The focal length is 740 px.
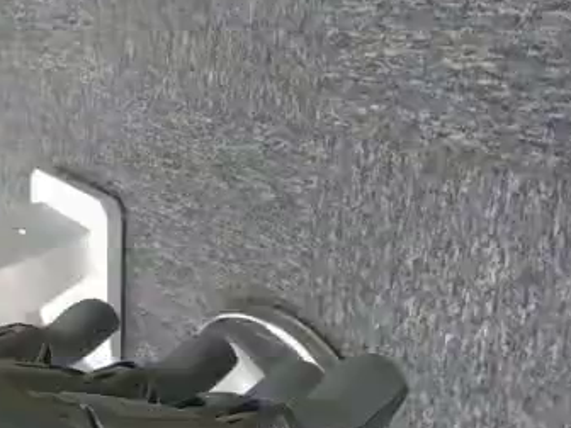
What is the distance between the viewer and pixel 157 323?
1207 millimetres

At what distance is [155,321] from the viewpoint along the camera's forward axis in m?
1.213

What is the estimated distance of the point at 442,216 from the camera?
30.26 inches

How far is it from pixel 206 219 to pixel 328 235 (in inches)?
9.39

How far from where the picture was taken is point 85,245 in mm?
1293

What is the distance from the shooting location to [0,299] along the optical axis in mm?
1213

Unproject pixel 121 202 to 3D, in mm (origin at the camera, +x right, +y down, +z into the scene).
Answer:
(-282, -19, 1232)

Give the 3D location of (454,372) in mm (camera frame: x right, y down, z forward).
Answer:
(169, 163, 792)

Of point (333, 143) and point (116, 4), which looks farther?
point (116, 4)

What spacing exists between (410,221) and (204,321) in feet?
1.397

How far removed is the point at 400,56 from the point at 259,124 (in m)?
0.233

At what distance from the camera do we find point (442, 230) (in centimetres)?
77.2

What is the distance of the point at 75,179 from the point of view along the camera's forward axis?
1.346m

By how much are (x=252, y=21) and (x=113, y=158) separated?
0.421 metres

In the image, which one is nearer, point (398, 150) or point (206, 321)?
point (398, 150)

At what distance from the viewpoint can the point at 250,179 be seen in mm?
978

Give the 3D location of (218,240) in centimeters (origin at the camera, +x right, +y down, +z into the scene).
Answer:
(-9.9, 3.7, 105.0)

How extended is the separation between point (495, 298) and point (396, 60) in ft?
0.840

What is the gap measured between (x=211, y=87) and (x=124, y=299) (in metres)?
0.465

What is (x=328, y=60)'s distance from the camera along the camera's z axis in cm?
84.3
